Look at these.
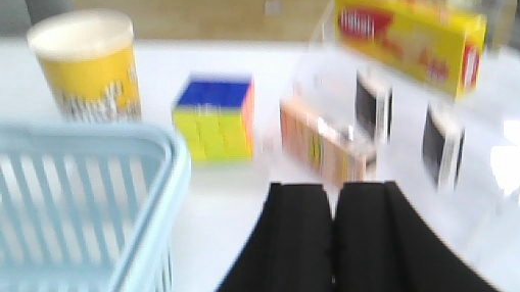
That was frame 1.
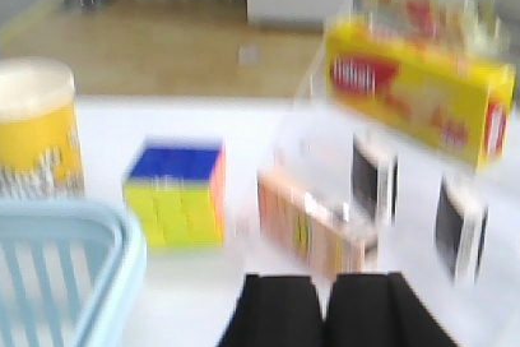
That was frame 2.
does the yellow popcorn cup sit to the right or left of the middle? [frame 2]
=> Left.
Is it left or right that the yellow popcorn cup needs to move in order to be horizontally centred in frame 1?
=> Right.
